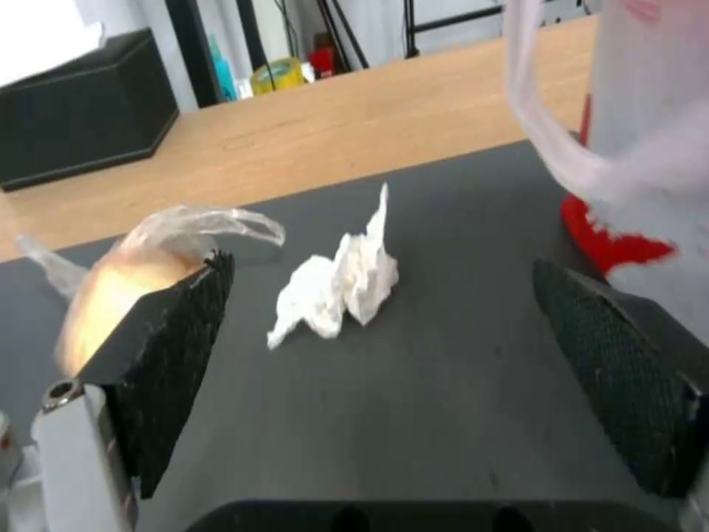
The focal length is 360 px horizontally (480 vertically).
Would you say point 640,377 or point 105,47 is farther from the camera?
point 105,47

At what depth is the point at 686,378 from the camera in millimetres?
71

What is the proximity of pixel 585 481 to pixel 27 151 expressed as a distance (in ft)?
2.053

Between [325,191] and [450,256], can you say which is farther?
[325,191]

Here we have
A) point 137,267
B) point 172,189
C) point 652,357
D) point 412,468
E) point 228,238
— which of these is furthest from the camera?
point 172,189

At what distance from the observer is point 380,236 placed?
0.756 ft

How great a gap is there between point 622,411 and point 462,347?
0.127m

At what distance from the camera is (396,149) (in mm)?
390

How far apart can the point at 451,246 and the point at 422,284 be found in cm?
3.8

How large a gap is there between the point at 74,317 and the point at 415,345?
21.0 centimetres

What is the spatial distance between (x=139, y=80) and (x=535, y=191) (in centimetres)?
48.0

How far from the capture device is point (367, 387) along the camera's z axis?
0.677 feet

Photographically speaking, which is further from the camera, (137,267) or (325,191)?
(325,191)

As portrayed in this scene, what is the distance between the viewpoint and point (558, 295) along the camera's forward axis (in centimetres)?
11.2

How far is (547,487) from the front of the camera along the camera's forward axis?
15.9 cm

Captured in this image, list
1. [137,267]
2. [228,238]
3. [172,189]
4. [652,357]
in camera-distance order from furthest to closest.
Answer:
[172,189], [228,238], [137,267], [652,357]

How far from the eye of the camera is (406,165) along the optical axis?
36.7 centimetres

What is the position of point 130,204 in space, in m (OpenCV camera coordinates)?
(-0.253, -0.050, 0.406)

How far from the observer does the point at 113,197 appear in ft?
1.392

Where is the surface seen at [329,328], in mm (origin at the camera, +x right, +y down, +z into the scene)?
(-17, 31, 228)

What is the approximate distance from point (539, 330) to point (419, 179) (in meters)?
0.161

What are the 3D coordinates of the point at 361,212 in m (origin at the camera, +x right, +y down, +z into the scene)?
(0.005, -0.034, 0.324)

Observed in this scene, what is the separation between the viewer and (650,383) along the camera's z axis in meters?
0.078
